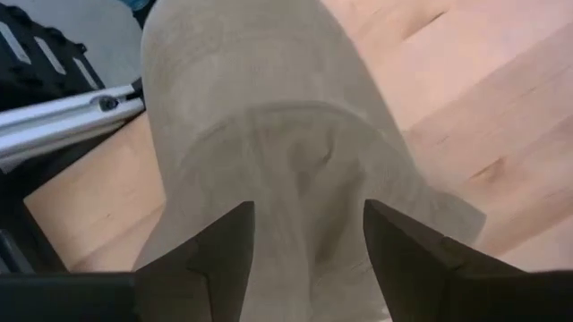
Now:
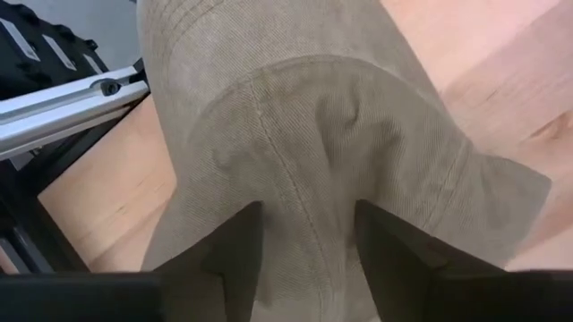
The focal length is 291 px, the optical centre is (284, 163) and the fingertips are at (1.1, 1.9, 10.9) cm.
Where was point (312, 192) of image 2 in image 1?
[285, 216]
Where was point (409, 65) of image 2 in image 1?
[378, 113]
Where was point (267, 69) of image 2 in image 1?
[257, 108]
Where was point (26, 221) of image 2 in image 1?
[10, 224]
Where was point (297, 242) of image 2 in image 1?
[273, 258]
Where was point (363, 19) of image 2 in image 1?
[343, 70]
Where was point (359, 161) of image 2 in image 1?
[330, 191]
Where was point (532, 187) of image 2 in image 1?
[470, 220]
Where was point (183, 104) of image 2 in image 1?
[179, 129]
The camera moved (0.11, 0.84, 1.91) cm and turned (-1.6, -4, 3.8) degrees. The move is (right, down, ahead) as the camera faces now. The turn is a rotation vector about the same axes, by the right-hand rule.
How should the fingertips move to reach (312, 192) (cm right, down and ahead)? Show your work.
Match in image 1: (285, 216)
Lens distortion: small
Without the rotation = (285, 216) rotated by (1.6, 4, -3.8) degrees = (309, 207)
Disparity in y = 207 - 192 = 15 px
Pixels from centre = 207 - 163 = 44 px
Depth = (focal length × move down - pixels from centre × move ahead) / disparity = (291 × 0.84 - 44 × 1.91) / 15 = (244.44 - 84.04) / 15 = 160.4 / 15 = 10.7 cm
Right of the camera = (x - centre x) × depth / focal length = (312 - 284) × 10.7 / 291 = 1.0 cm
Down from the camera = (y - centre y) × depth / focal length = (192 - 163) × 10.7 / 291 = 1.1 cm
From the fingertips = (right, down, depth) - fingertips = (1.0, 1.1, 10.7) - (1.1, 1.9, 10.9) = (-0.1, -0.8, -0.2) cm
Between the fingers? yes
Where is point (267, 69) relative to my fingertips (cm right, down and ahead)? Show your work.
Match in image 1: (257, 108)
Lens distortion: small
Without the rotation = (257, 108) rotated by (1.6, 4, -3.8) degrees = (273, 101)
Disparity in y = 101 - 69 = 32 px
Pixels from centre = 101 - 163 = -62 px
Depth = (focal length × move down - pixels from centre × move ahead) / disparity = (291 × 0.84 - (-62) × 1.91) / 32 = (244.44 - (-118.42)) / 32 = 362.86 / 32 = 11.3 cm
Right of the camera = (x - centre x) × depth / focal length = (267 - 284) × 11.3 / 291 = -0.7 cm
Down from the camera = (y - centre y) × depth / focal length = (69 - 163) × 11.3 / 291 = -3.7 cm
From the fingertips = (right, down, depth) - fingertips = (-0.7, -3.7, 11.3) - (1.1, 1.9, 10.9) = (-1.8, -5.6, 0.4) cm
Between the fingers? no
